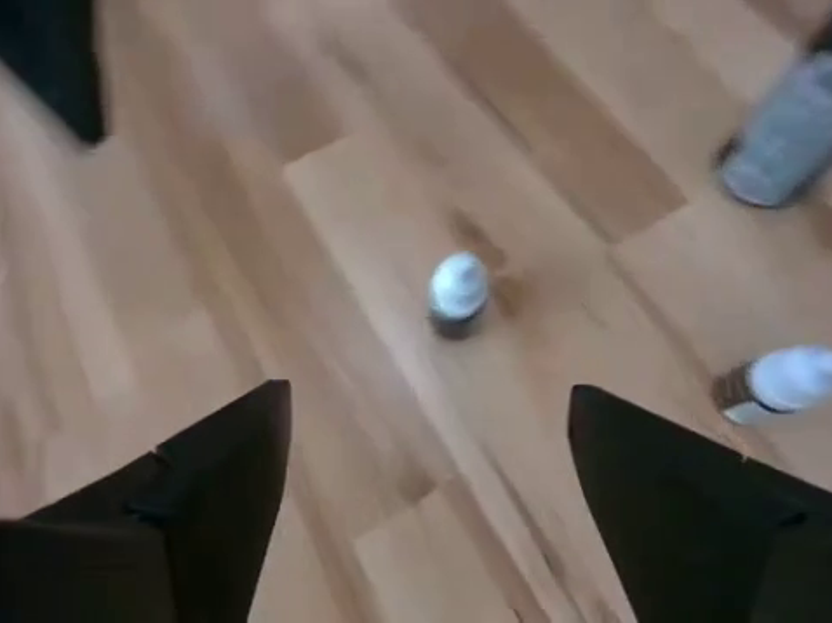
If this photo were turned upside down, would the larger grey bottle located at (x=796, y=117) show up to the left or right of the small white-capped food coloring bottle located at (x=458, y=294)?
A. right
B. left
Answer:
B.
Turning the picture a quarter turn clockwise, is the larger grey bottle located at (x=796, y=117) then below or above the small white-capped food coloring bottle located at (x=458, y=294)?
A. below
B. above
Answer:
A.
In pixel coordinates with the origin at the top-left and y increasing downward, which has the larger y value: the small white-capped food coloring bottle located at (x=458, y=294) or the larger grey bottle located at (x=796, y=117)?
A. the larger grey bottle
B. the small white-capped food coloring bottle
Answer:
B.
